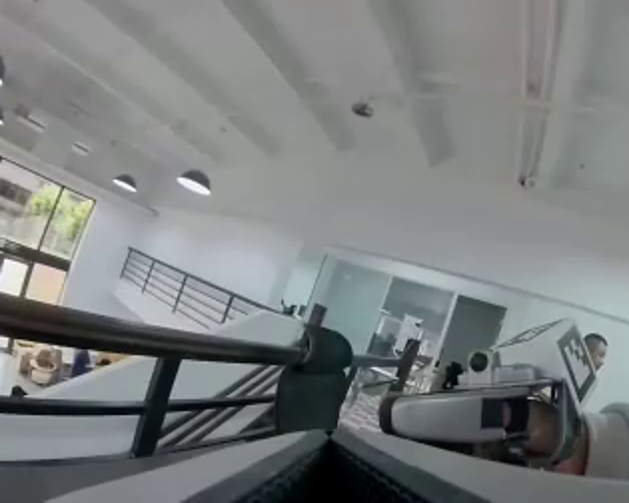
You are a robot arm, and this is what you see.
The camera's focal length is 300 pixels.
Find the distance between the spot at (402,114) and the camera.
About 10.9 feet.
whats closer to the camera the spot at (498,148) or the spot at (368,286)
The spot at (498,148).
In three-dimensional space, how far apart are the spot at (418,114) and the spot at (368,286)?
About 10.1 feet.
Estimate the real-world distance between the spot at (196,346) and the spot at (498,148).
About 12.0 feet.
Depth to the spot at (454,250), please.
About 11.2 feet.
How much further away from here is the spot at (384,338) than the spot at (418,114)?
About 5.8 feet.
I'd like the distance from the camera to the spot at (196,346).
About 2.9 feet.
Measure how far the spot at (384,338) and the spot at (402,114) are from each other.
About 11.5 feet.
